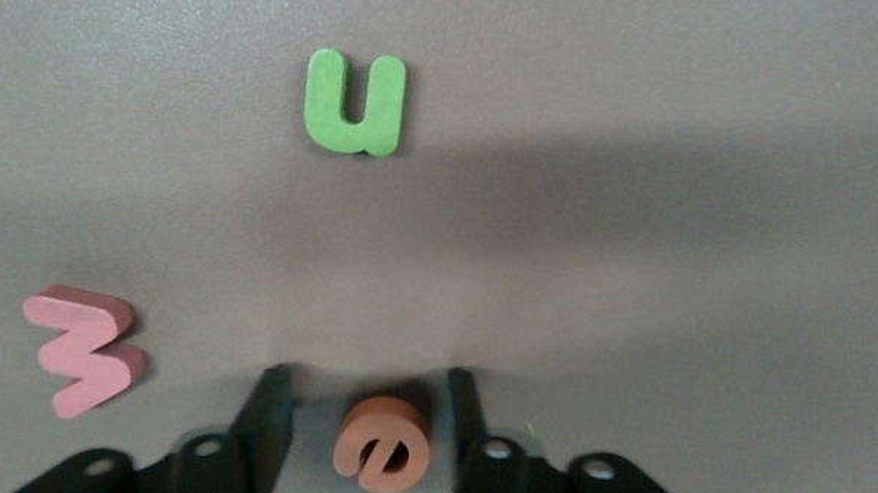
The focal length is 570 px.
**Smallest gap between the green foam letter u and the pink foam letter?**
70 millimetres.

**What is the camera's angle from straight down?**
16 degrees.

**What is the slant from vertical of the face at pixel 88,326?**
87 degrees.

